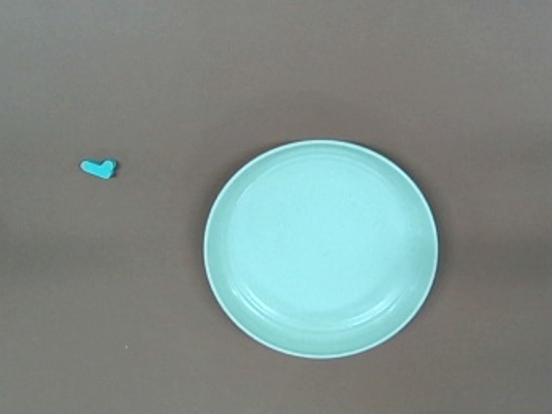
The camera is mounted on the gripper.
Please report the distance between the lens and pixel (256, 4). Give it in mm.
approx. 494 mm
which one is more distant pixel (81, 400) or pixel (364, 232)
pixel (81, 400)
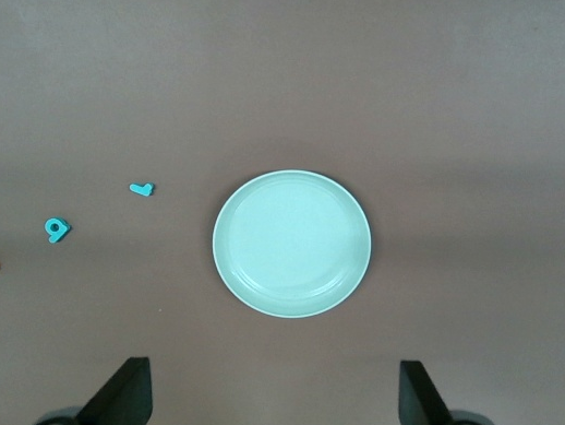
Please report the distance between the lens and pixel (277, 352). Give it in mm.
approx. 600 mm
